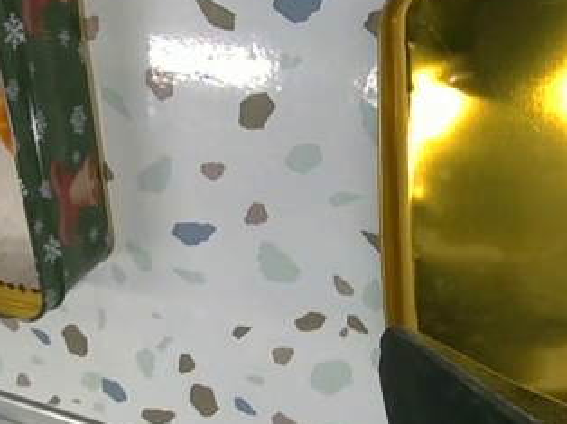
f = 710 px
distance from camera to the tin at pixel column 40, row 47: 24.3 cm
range the tin at pixel column 40, row 47 to point column 195, row 396: 17.6 cm
point column 27, row 331 depth value: 34.8 cm
lens-to-point column 302, row 156 distance: 26.9 cm
